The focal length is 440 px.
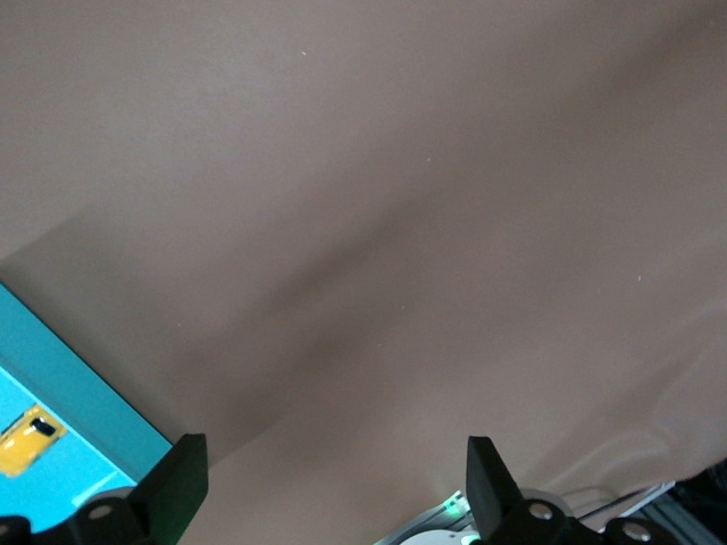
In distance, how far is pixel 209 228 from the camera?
0.483 m

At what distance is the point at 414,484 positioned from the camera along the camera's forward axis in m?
0.647

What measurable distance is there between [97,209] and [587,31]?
0.579 metres

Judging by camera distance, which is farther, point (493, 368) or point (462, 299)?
point (493, 368)

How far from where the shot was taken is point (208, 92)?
444mm

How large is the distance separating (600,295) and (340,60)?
465 mm

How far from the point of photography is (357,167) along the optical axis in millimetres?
496

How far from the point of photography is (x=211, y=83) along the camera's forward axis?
0.442m

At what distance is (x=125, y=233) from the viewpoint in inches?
18.34

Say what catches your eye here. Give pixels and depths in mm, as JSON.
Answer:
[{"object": "bin", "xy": [85, 400], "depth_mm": 451}]

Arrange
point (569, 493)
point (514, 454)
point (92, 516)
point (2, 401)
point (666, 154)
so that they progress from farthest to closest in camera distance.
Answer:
1. point (569, 493)
2. point (514, 454)
3. point (666, 154)
4. point (2, 401)
5. point (92, 516)

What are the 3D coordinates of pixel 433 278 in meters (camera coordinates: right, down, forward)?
(0.083, 0.002, 0.556)

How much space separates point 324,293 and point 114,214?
242 millimetres

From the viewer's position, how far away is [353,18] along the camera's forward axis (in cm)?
45.1

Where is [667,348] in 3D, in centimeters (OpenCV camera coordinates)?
(46.2, 10.9, 67.1)

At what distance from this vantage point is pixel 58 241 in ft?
1.493

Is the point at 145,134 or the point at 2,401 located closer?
the point at 145,134

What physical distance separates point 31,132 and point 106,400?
28.4 centimetres
